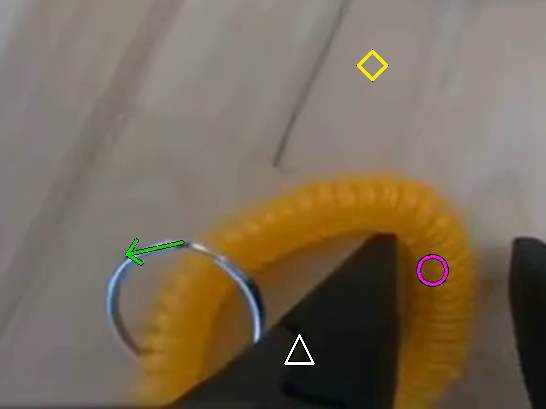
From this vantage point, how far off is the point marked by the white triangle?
Roughly 7 cm.
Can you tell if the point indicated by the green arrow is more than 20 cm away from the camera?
no
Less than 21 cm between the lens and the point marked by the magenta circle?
yes
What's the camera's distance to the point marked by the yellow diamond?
11 cm or so.
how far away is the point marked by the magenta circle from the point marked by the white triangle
Somewhere around 3 cm.
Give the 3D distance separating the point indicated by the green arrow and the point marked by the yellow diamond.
About 5 cm.
